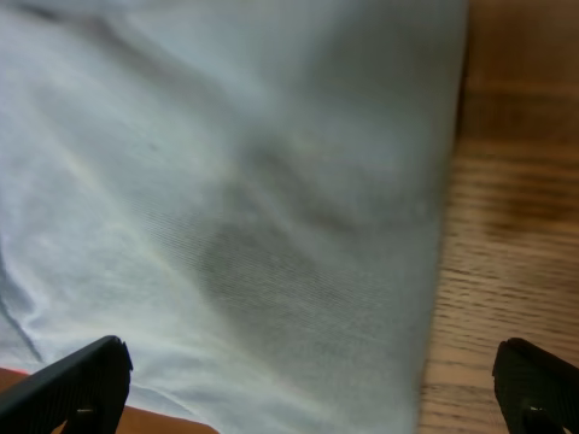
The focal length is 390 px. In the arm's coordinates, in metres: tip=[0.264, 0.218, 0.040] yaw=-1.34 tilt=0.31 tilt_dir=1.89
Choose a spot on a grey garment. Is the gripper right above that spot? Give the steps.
Grey garment: at (189, 146)
Going straight down, the gripper lands at: (354, 256)
Gap right in the picture ~ -0.060 m
Gap up in the picture ~ 0.035 m
Picture right, in the arm's axes = (cos(yaw), sin(yaw)) = (cos(-1.34), sin(-1.34)) = (0.229, -0.973)
Picture up, in the arm's axes = (-sin(yaw), cos(yaw)) = (0.973, 0.229)
Move = gap right * picture right + gap up * picture up = -0.060 * (0.229, -0.973) + 0.035 * (0.973, 0.229) = (0.020, 0.066) m
New position = tip + move = (0.264, 0.218) + (0.020, 0.066) = (0.284, 0.284) m
Distance to move = sqrt(0.020**2 + 0.066**2) = 0.069 m
Lined up (within 0.02 m)? 0.069 >= 0.02, so no
